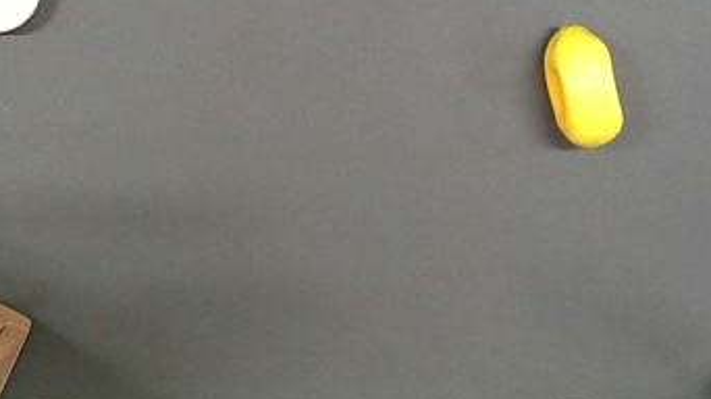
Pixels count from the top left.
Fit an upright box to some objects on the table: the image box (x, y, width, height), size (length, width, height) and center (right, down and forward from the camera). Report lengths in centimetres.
- yellow mango: [545, 25, 79, 123]; [8.0, 4.3, 5.3]; [15.3, -7.9, 54.9] cm

